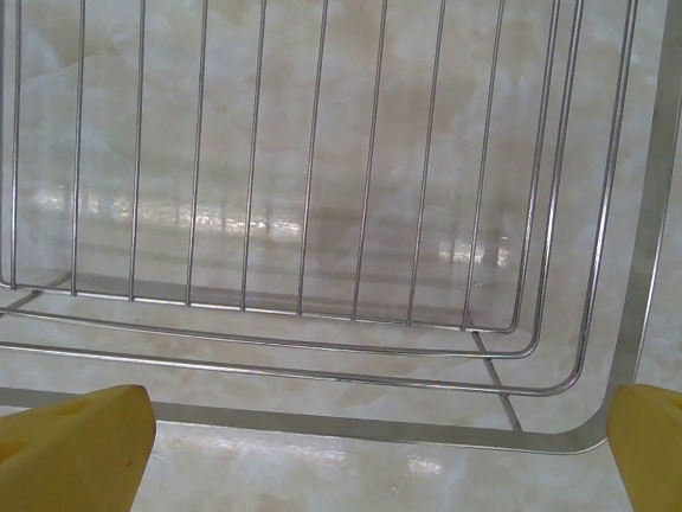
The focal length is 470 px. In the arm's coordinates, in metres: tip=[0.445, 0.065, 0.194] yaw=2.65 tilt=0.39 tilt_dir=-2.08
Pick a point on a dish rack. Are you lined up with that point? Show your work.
Dish rack: at (428, 313)
Going straight down, the gripper lands at: (376, 274)
Gap right in the picture ≈ 0.031 m
Gap up in the picture ≈ -0.023 m
Picture right, in the arm's axes = (cos(yaw), sin(yaw)) = (cos(2.65), sin(2.65)) = (-0.882, 0.472)
Picture up, in the arm's axes = (-sin(yaw), cos(yaw)) = (-0.472, -0.882)
Move = gap right * picture right + gap up * picture up = 0.031 * (-0.882, 0.472) + (-0.023) * (-0.472, -0.882) = (-0.016, 0.035) m
Goal = tip + move = (0.445, 0.065) + (-0.016, 0.035) = (0.429, 0.100) m
Distance to move = sqrt((-0.016)^2 + 0.035^2) = 0.038 m
Lined up (within 0.02 m)? 0.038 >= 0.02, so no
